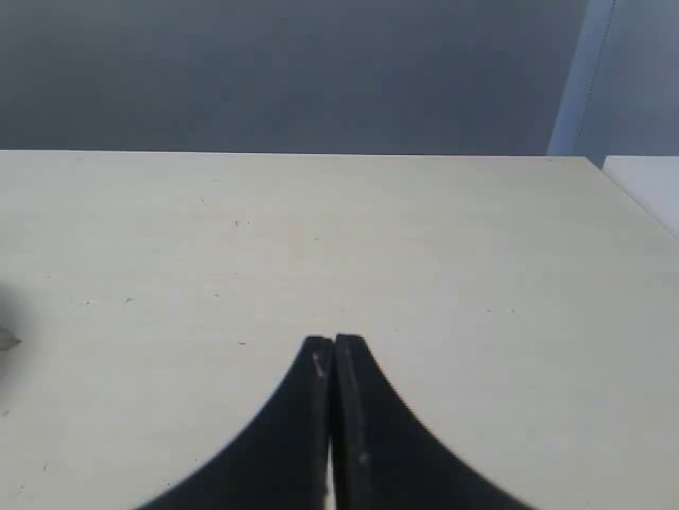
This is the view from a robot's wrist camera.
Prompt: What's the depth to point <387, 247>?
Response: ~49.7cm

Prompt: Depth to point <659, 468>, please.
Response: ~31.1cm

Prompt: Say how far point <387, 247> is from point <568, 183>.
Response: ~26.8cm

